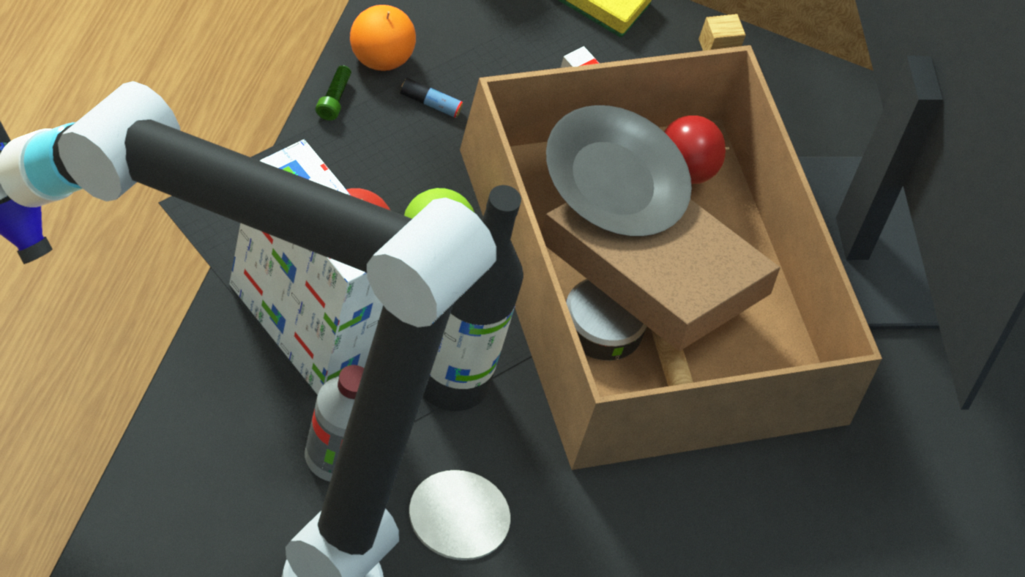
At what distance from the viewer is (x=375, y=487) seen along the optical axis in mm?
2736

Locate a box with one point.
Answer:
(667, 270)

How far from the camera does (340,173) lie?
10.609 ft

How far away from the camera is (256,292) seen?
308.4cm

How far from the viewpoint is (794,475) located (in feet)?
10.231

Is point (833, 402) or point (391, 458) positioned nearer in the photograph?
point (391, 458)

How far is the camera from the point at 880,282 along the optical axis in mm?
3266

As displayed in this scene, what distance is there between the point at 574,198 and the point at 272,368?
1.133ft

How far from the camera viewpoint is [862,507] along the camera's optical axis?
122.46 inches

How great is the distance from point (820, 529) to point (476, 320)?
41.5 cm

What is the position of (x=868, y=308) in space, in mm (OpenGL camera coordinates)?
(369, -21, -3243)

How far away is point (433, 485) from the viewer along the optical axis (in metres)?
3.031

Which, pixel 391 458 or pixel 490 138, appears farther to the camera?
pixel 490 138

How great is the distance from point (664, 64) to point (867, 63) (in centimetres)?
48.4

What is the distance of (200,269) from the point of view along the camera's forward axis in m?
4.184

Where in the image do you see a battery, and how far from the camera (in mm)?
(431, 97), 3293 mm

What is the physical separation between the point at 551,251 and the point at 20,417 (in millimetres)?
1047

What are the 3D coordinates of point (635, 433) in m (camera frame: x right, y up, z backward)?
(0.119, -0.141, -3.049)

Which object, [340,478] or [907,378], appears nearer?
[340,478]
